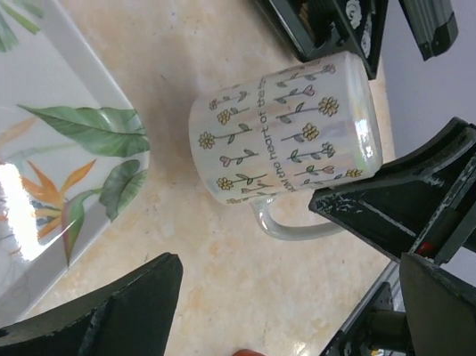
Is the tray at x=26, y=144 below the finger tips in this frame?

No.

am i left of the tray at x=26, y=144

No

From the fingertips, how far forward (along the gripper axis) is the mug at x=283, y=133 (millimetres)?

The approach depth from the fingertips to the mug at x=283, y=133 is about 115 millimetres.

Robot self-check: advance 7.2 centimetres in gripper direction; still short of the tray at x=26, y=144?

Yes

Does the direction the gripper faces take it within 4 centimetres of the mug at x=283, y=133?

Yes

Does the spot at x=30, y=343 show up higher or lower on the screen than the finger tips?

In the picture, the spot at x=30, y=343 appears lower than the finger tips.

